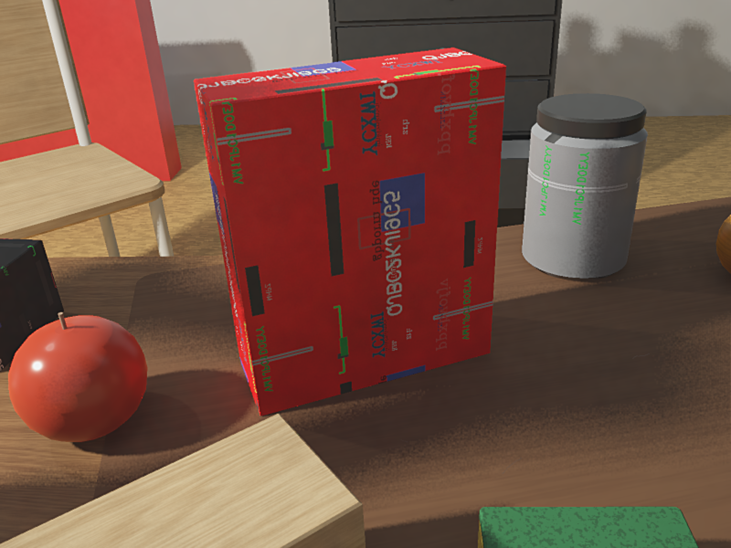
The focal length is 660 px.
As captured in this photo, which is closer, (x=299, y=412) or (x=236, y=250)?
(x=236, y=250)

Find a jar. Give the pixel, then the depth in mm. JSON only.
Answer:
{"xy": [583, 184], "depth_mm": 499}

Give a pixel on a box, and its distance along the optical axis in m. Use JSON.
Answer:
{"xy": [356, 217], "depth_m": 0.376}

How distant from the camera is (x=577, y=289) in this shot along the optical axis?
0.532 metres

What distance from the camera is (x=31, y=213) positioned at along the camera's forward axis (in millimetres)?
1224

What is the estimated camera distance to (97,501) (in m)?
0.251

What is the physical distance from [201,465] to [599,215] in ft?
1.204

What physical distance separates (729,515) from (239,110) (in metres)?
0.317

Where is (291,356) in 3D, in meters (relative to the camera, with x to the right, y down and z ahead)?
(-0.045, 0.050, 0.403)

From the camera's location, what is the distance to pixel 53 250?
2.149m

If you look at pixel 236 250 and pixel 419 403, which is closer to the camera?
pixel 236 250

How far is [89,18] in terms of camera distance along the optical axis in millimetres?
2376

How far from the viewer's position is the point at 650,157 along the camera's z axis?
265.9 cm

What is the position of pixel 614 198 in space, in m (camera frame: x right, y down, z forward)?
(0.189, -0.057, 0.505)

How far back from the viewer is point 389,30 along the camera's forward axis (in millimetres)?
1841

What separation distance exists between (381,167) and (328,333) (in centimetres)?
10.7

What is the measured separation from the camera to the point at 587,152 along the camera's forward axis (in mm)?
487

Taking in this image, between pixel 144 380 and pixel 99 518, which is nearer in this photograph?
pixel 99 518

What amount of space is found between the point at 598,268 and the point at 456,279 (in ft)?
0.561
